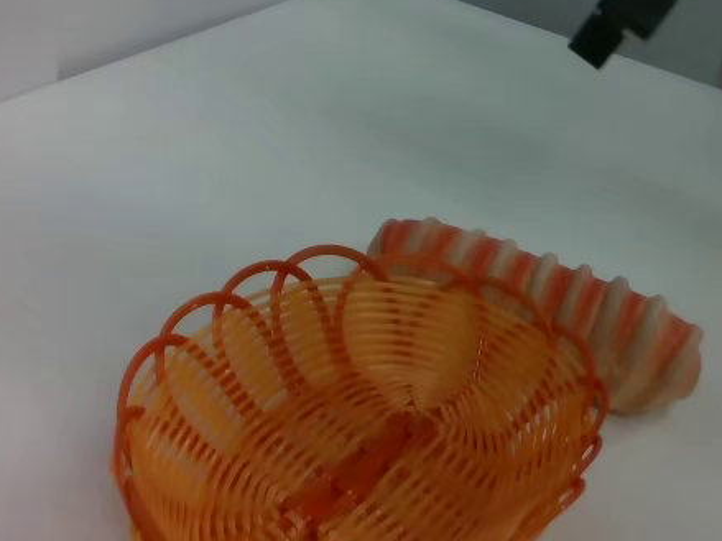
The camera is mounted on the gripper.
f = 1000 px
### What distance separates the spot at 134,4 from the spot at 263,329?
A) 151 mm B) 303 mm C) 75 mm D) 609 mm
B

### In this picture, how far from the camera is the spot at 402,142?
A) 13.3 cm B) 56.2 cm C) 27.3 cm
B

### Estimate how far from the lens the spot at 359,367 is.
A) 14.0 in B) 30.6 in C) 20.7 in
A

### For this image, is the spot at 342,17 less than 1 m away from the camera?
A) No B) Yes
B

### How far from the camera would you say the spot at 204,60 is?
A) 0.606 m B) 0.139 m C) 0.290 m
A

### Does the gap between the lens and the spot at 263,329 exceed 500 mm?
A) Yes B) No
B

